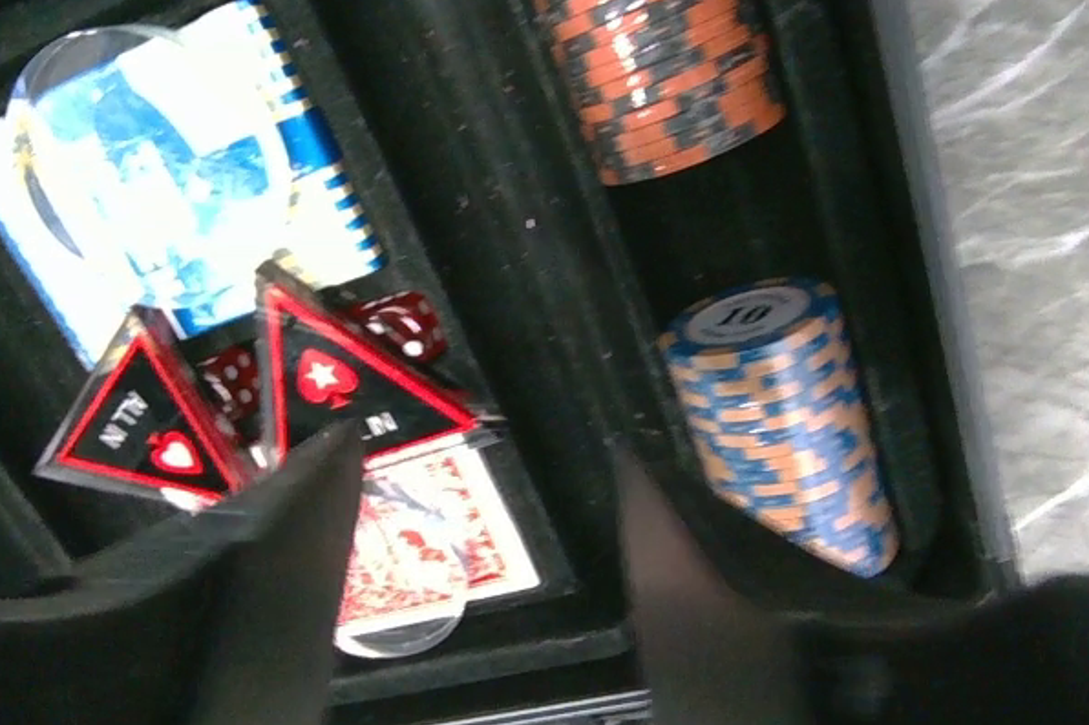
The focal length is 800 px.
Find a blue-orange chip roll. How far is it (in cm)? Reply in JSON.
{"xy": [782, 417], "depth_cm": 16.8}
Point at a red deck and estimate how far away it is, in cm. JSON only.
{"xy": [435, 537], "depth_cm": 21.8}
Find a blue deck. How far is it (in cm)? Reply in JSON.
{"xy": [169, 179], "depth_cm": 18.0}
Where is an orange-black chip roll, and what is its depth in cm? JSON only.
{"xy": [644, 35], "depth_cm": 14.2}
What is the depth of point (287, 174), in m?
0.18
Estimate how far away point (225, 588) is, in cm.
8.2
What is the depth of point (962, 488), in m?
0.17
